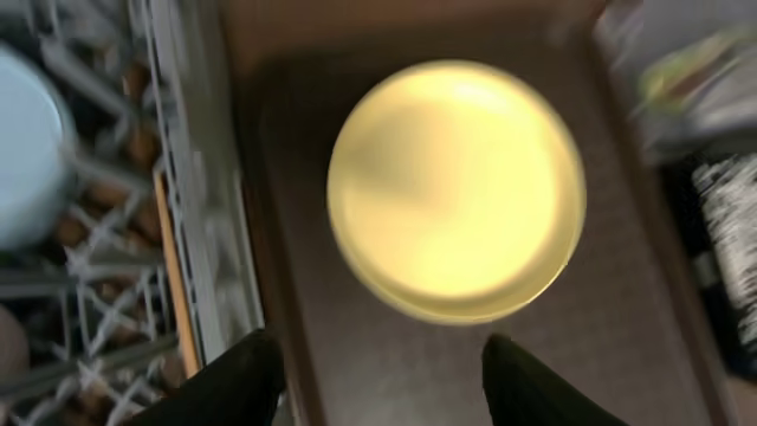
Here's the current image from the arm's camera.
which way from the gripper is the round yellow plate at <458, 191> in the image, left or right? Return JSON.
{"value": "right"}
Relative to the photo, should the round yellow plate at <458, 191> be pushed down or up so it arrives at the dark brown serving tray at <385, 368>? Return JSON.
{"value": "down"}
